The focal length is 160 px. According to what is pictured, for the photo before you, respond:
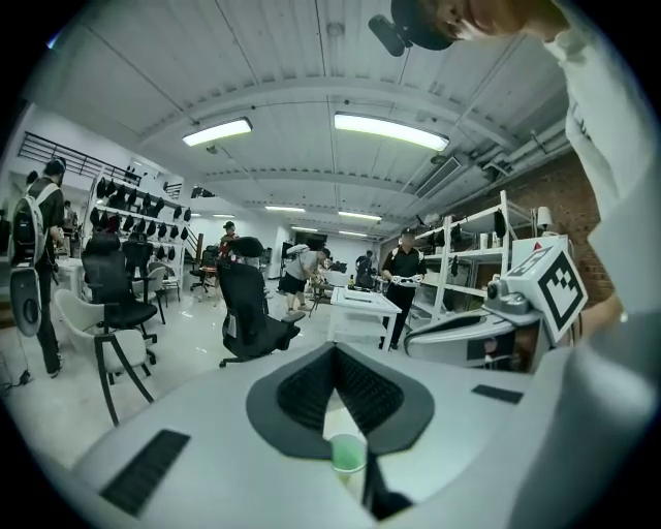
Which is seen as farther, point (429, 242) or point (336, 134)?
point (429, 242)

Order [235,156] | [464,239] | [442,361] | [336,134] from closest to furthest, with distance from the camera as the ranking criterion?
[442,361], [336,134], [464,239], [235,156]

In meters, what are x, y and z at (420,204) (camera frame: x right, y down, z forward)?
(2.100, -1.455, 3.210)

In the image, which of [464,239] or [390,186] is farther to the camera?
[390,186]

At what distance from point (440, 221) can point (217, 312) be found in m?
4.141

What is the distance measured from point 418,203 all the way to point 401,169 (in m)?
1.192

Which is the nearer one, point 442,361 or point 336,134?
point 442,361

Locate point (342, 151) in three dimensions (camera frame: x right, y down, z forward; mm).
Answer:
(182, -1849, 2170)

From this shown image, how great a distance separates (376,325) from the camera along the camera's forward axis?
1.355m

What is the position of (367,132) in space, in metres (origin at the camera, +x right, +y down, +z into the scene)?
(0.486, -1.800, 1.692)

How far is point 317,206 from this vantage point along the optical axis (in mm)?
4512

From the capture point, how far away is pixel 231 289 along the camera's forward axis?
963 mm

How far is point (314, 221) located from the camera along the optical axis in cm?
465.7

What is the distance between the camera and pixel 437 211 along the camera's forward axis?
3.014m

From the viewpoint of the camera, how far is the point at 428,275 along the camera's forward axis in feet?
7.656

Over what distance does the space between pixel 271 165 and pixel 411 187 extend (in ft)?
9.547

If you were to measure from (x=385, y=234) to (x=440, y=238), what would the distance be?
2511mm

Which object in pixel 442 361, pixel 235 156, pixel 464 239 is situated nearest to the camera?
pixel 442 361

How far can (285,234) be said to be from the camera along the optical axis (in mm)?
5104

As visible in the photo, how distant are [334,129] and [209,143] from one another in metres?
2.232

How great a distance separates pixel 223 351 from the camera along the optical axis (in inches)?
53.14

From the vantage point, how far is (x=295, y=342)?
2.003 m

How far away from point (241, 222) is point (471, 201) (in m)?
6.035
